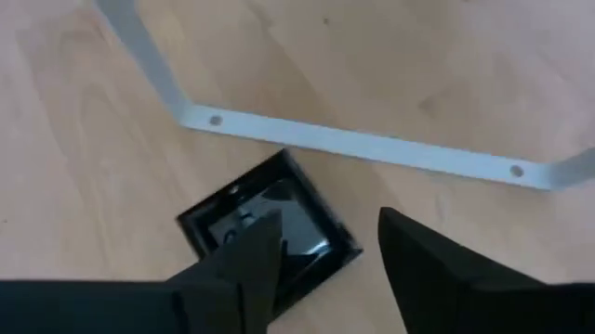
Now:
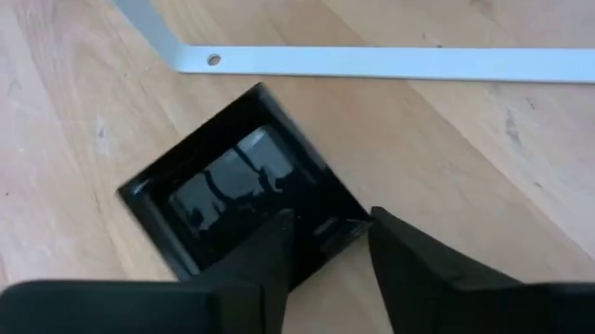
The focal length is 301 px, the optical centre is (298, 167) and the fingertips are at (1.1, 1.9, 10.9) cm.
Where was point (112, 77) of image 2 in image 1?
[119, 122]
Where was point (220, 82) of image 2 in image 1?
[220, 140]
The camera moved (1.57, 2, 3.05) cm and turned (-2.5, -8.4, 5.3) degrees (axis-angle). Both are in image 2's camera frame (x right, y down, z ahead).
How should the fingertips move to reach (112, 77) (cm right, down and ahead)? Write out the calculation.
In image 1: (119, 122)
Lens distortion: small
Without the rotation = (119, 122) rotated by (2.5, 8.4, -5.3) degrees = (170, 126)
Parallax in x = 170 - 112 = 58 px
Pixels from centre = 170 - 298 = -128 px
Depth = (focal length * move right - pixels from centre * move ahead) / parallax = (301 * 1.57 - (-128) * 3.05) / 58 = (472.57 - (-390.4)) / 58 = 862.97 / 58 = 14.9 cm
Right of the camera = (x - centre x) * depth / focal length = (112 - 298) * 14.9 / 301 = -9.2 cm
Down from the camera = (y - centre y) * depth / focal length = (77 - 167) * 14.9 / 301 = -4.5 cm
From the fingertips = (right, down, depth) - fingertips = (-9.2, -4.5, 14.9) - (1.1, 1.9, 10.9) = (-10.3, -6.4, 4.0) cm
Is that point where the fingertips would close? no
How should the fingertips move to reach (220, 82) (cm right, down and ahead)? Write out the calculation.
In image 1: (220, 140)
Lens distortion: small
Without the rotation = (220, 140) rotated by (2.5, 8.4, -5.3) degrees = (263, 133)
Parallax in y = 133 - 82 = 51 px
Pixels from centre = 133 - 167 = -34 px
Depth = (focal length * move down - pixels from centre * move ahead) / parallax = (301 * 2 - (-34) * 3.05) / 51 = (602 - (-103.7)) / 51 = 705.7 / 51 = 13.8 cm
Right of the camera = (x - centre x) * depth / focal length = (220 - 298) * 13.8 / 301 = -3.6 cm
Down from the camera = (y - centre y) * depth / focal length = (82 - 167) * 13.8 / 301 = -3.9 cm
From the fingertips = (right, down, depth) - fingertips = (-3.6, -3.9, 13.8) - (1.1, 1.9, 10.9) = (-4.7, -5.8, 2.9) cm
Is that point where the fingertips would close? no
